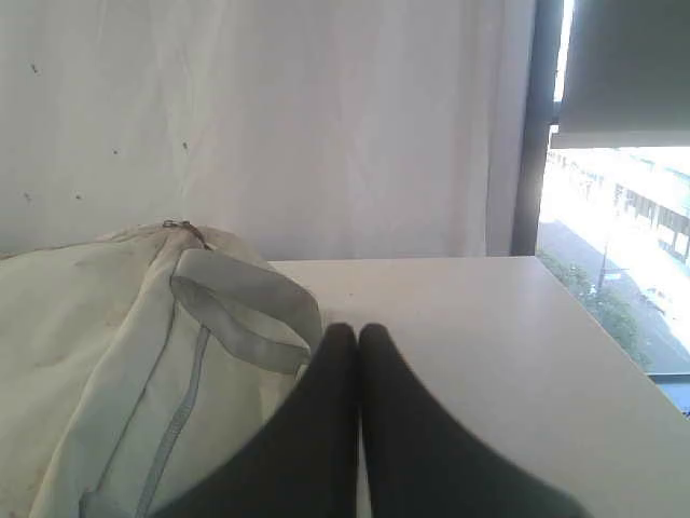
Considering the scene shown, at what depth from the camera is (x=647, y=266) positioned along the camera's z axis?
1564 millimetres

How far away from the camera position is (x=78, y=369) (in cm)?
35.1

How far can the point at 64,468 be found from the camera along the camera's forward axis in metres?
0.299

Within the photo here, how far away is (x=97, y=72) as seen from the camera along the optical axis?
2.370ft

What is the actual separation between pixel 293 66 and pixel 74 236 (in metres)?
0.409

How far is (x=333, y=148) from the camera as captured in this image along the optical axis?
2.500 feet

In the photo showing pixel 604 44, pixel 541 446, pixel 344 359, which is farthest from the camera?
pixel 604 44

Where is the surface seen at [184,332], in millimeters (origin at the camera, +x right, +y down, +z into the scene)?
(-119, 72, 400)

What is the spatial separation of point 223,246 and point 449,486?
44.1cm

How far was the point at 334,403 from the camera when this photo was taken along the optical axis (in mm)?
85

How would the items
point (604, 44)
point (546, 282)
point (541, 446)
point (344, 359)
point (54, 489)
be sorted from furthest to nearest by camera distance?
point (604, 44), point (546, 282), point (541, 446), point (54, 489), point (344, 359)

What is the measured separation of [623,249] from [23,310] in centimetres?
155.5

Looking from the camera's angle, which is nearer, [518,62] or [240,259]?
[240,259]

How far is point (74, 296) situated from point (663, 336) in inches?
68.19

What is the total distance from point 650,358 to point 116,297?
172.1cm

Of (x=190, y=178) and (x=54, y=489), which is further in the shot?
(x=190, y=178)

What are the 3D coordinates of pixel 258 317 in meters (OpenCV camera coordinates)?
(-0.077, 0.073, 0.475)

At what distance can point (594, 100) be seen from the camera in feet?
3.410

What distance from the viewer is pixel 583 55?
1008 millimetres

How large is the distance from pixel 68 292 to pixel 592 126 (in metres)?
0.991

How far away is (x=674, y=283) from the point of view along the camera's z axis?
5.197 ft

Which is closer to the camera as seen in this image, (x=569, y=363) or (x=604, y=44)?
(x=569, y=363)

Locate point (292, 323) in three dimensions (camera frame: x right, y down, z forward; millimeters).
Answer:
(-46, 79, 481)
